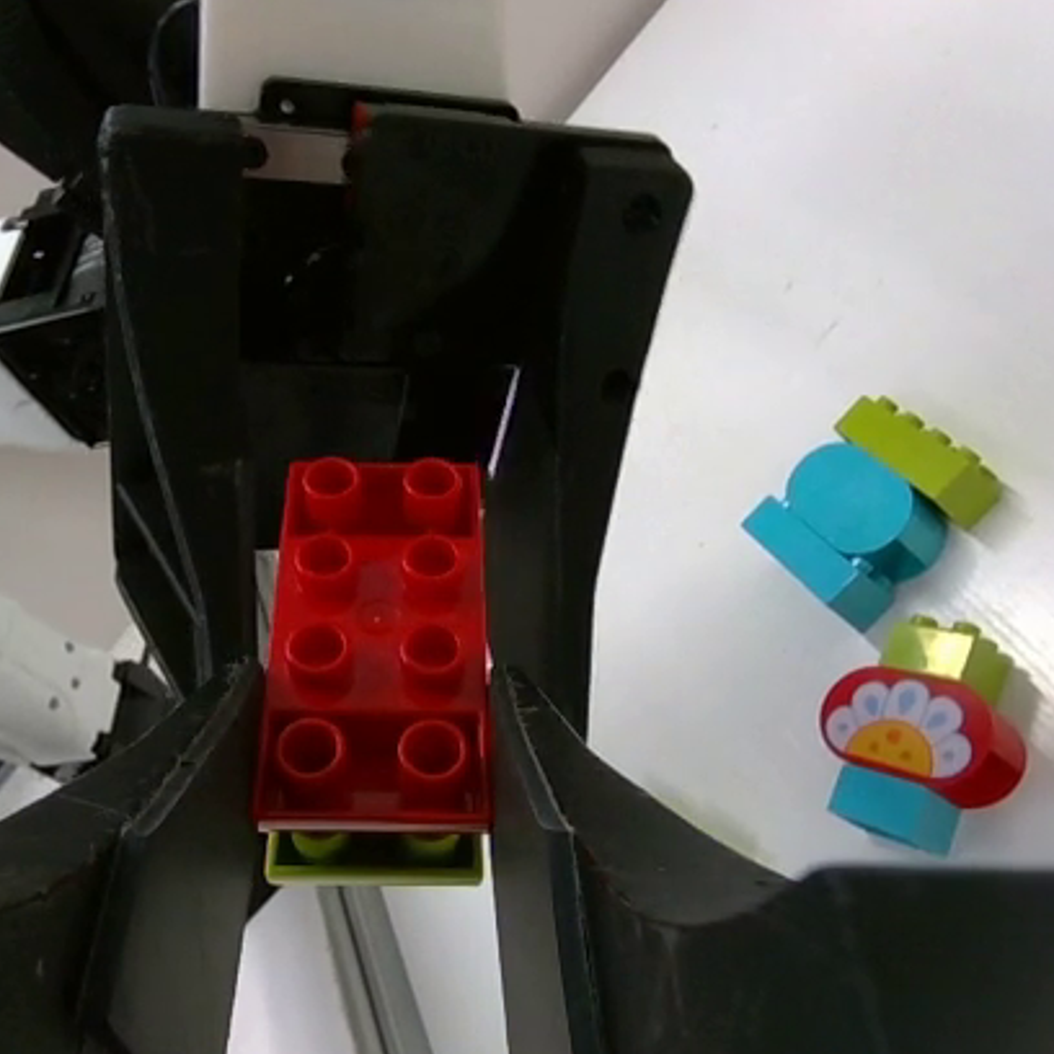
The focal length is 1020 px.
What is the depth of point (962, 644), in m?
0.361
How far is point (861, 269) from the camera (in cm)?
50.6
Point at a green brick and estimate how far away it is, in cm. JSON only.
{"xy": [946, 471], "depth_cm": 39.2}
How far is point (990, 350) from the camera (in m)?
0.434
